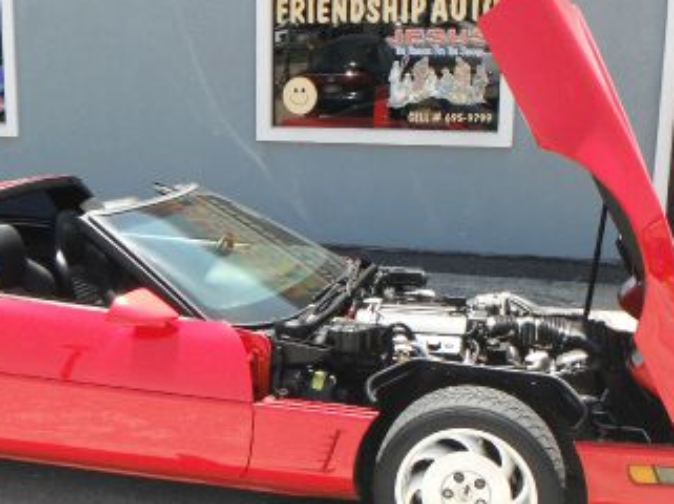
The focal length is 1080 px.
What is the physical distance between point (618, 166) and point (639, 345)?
614 millimetres

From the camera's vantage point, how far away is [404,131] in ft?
31.0

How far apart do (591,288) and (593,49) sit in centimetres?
112

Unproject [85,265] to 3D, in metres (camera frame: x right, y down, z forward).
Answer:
(-1.08, 0.06, 4.57)

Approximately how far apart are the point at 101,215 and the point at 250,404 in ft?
3.60

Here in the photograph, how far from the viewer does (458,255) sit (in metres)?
9.51

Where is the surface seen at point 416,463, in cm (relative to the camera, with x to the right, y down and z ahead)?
(28, 74, 378)

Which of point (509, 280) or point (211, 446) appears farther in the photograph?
point (509, 280)

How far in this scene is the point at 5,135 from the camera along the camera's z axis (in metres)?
10.4

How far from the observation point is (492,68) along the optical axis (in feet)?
30.4

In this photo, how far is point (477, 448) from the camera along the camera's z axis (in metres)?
3.71

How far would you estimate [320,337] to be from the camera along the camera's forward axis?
4.05m

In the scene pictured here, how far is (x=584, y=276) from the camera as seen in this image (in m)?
8.99

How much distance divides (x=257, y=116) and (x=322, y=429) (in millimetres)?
6194

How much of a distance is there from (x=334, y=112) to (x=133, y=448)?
236 inches

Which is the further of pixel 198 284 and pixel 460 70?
pixel 460 70

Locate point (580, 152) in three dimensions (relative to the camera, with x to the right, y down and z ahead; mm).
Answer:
(806, -329, 3649)

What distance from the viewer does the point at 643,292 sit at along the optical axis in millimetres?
4123

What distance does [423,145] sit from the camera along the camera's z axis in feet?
30.9

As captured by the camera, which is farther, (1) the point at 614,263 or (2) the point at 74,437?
(1) the point at 614,263

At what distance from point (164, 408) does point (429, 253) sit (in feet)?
19.2
